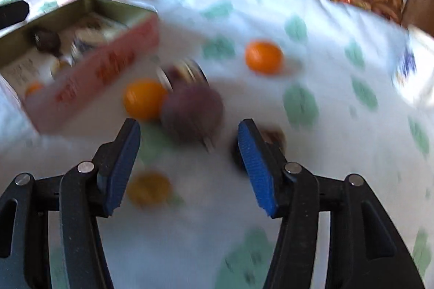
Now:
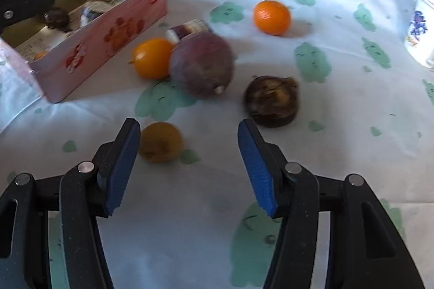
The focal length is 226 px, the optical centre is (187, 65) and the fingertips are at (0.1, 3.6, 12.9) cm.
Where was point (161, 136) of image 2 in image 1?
[150, 182]
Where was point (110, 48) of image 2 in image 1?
[101, 83]
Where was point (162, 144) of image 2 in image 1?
[152, 189]
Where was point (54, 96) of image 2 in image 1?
[44, 125]
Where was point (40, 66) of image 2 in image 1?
[30, 97]
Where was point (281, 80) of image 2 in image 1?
[268, 131]
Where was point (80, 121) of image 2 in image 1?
[71, 157]
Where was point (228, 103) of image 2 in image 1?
[216, 153]
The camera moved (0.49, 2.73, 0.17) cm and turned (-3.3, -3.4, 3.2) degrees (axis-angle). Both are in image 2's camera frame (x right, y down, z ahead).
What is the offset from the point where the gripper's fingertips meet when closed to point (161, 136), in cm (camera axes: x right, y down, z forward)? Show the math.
Match in image 1: (150, 182)
Lens distortion: too large to triangulate
Depth by eye ≈ 13.5 cm
Right of the camera ≈ -1.6 cm
Down from the camera ≈ 4.4 cm
Offset = (right, down, depth) − fingertips = (-1.6, 4.4, 13.5) − (0.1, 3.6, 12.9) = (-1.7, 0.8, 0.6) cm
Would the fingertips close on that exact spot? yes
